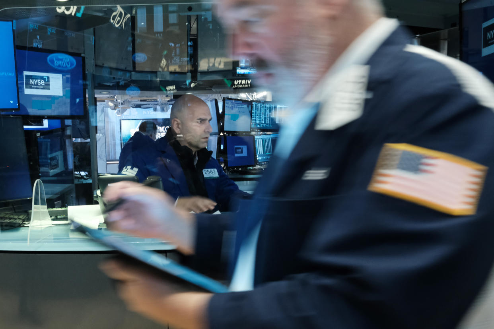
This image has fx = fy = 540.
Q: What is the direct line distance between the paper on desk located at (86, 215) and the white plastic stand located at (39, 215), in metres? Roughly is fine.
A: 0.2 meters
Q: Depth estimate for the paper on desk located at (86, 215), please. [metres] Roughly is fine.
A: 2.1 meters
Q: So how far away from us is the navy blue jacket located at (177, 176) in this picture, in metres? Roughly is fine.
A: 2.5 meters
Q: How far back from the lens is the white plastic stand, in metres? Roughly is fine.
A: 2.2 meters
